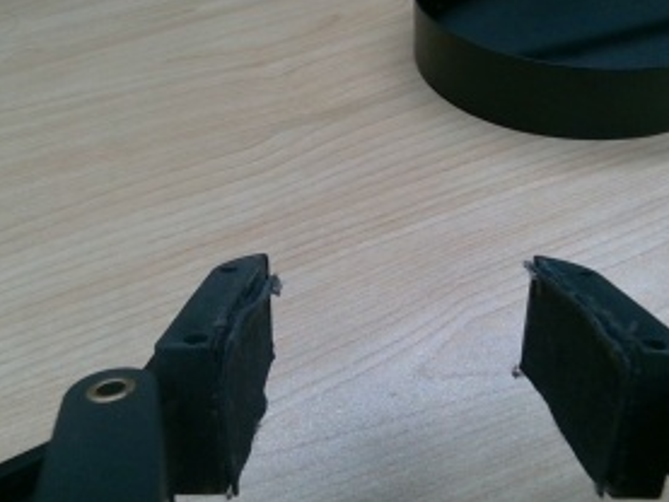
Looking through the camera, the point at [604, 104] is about 19.2 cm away.
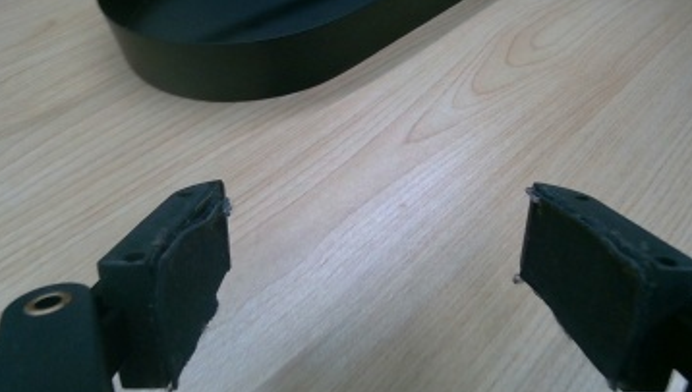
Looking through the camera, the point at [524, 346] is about 12.4 cm away.
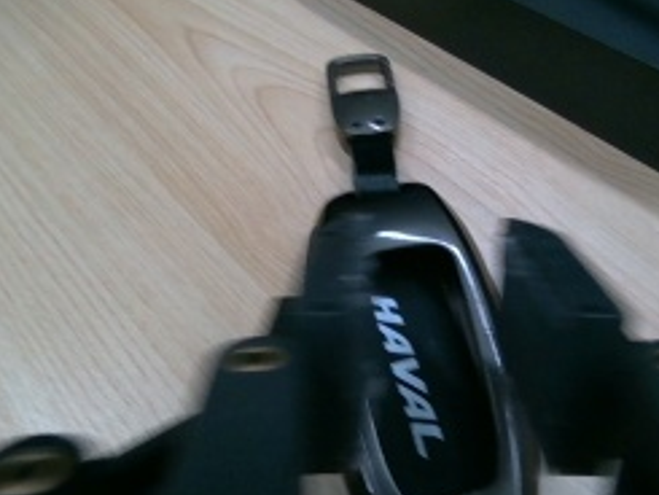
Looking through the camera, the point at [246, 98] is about 19.3 cm away.
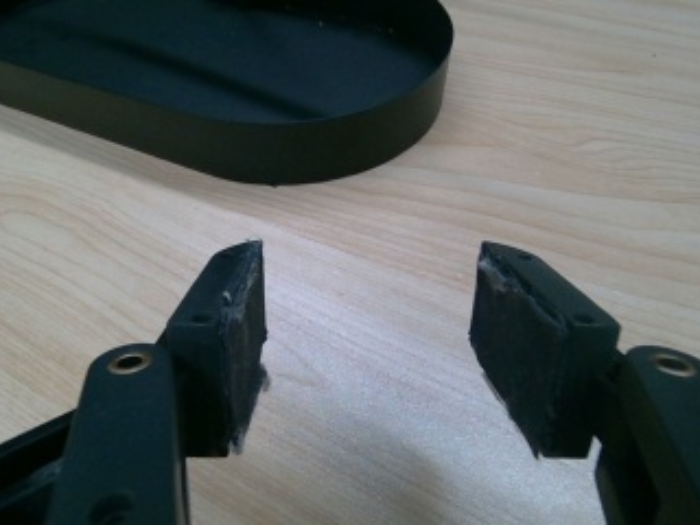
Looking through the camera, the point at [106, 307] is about 15.8 cm away.
